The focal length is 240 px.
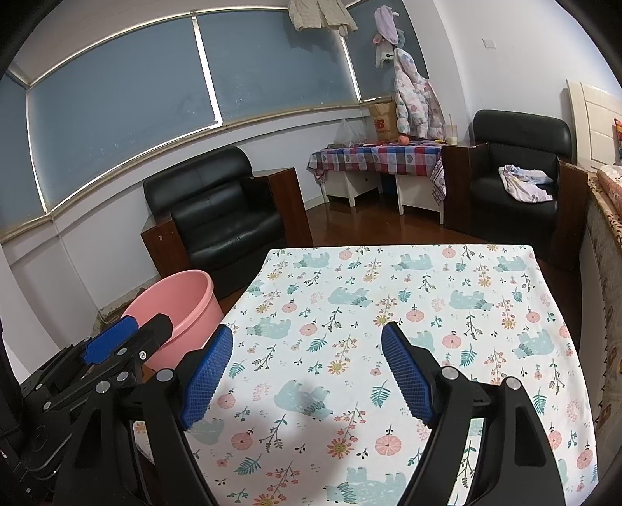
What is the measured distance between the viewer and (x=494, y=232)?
3.365 ft

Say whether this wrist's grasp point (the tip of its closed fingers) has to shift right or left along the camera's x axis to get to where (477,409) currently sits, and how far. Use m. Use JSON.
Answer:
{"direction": "right", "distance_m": 0.058}

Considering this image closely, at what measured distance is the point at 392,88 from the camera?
5.770 feet

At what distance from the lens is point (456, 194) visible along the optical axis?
1152 mm

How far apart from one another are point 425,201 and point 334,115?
4.287 ft

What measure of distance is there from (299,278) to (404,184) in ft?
4.714

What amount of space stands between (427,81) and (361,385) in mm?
1999

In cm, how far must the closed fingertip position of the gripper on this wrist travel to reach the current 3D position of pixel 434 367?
7.1

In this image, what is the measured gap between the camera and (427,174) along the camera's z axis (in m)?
1.299

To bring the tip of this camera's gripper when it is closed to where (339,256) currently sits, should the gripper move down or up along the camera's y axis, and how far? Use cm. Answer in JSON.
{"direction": "up", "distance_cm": 5.0}

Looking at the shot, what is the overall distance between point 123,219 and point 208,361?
1864 millimetres

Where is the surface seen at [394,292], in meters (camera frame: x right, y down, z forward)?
(0.121, 0.040, 0.321)

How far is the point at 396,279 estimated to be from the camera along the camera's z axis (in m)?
0.344

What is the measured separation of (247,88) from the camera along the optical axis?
5.013ft

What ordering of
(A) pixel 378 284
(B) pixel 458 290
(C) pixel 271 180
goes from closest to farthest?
(B) pixel 458 290 < (A) pixel 378 284 < (C) pixel 271 180

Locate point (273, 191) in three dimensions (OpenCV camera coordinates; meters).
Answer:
(-0.189, -0.386, 1.225)

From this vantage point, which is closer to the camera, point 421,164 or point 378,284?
point 378,284

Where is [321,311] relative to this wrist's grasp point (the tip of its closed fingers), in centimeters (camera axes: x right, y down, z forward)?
(1.7, 2.9, 19.9)

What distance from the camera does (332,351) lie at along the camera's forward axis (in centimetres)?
26.5

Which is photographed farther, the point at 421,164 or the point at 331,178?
the point at 331,178

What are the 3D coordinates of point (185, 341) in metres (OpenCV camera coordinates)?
(-0.185, 0.115, 0.312)

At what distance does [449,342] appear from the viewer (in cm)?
22.6

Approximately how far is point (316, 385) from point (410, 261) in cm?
24.8

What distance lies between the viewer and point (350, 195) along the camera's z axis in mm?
2028

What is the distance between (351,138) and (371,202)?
600 mm

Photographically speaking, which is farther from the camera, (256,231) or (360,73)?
(360,73)

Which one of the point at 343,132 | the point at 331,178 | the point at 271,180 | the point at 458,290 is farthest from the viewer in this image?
the point at 331,178
